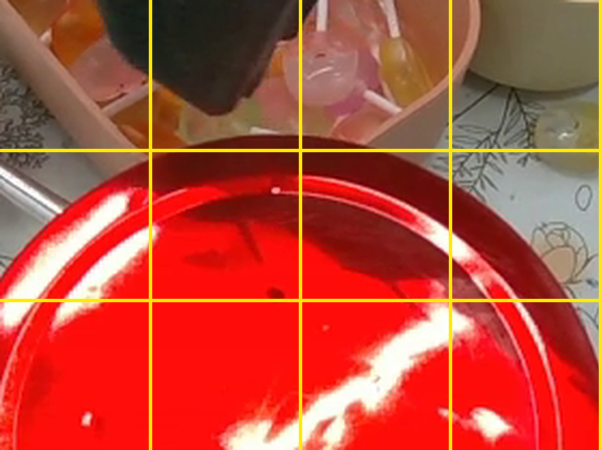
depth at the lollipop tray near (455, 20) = 22.9cm
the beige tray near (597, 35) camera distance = 23.0cm
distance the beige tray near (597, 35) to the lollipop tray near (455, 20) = 3.8cm
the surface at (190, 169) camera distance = 8.9cm
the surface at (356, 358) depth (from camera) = 7.9cm
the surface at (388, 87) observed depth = 24.1cm
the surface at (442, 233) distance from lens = 8.5cm
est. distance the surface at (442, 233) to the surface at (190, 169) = 2.7cm
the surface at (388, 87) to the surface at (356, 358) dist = 17.1cm
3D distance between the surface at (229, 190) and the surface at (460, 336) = 2.7cm
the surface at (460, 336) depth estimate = 8.0cm
